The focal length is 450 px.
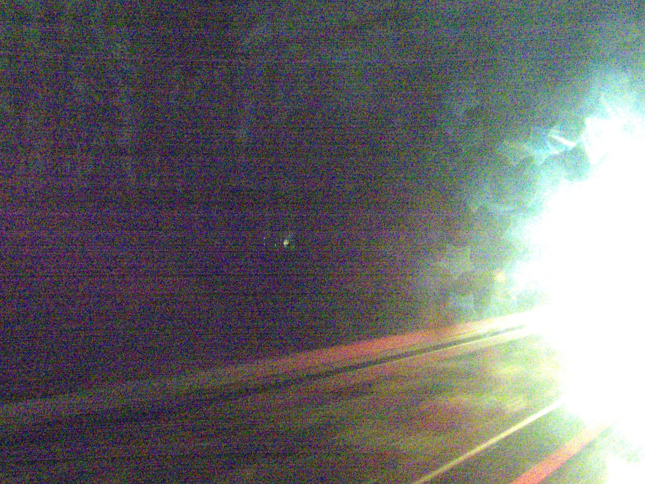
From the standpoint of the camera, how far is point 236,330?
15.4 meters

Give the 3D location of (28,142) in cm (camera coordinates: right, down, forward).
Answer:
(-795, -258, 1207)

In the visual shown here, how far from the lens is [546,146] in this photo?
1686 inches

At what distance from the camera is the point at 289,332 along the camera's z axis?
2931cm

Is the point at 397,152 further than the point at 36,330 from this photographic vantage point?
Yes

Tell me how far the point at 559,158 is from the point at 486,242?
4409 cm

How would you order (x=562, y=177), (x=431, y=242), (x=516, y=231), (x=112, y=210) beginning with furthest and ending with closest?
(x=562, y=177) → (x=112, y=210) → (x=516, y=231) → (x=431, y=242)

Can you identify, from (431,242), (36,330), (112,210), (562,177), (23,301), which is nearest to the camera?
(23,301)

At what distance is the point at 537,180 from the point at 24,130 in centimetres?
5109

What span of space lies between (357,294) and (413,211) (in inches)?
87.7

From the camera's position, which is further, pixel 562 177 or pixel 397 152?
pixel 562 177

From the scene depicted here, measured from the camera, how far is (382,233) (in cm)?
894

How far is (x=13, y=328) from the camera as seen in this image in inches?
229

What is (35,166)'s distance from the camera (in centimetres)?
1127

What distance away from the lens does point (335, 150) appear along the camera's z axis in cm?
1126

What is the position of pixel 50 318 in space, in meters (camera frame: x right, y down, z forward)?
(-3.37, 0.91, 5.51)

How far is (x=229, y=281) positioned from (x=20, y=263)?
9669 mm

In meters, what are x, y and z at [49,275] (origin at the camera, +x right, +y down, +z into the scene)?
(-3.43, 0.40, 5.60)

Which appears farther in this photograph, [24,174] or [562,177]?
[562,177]

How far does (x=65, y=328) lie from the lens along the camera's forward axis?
5578 mm

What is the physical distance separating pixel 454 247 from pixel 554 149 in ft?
153

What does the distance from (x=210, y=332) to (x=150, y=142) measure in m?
7.27

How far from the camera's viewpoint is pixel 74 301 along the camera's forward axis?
5.74 meters
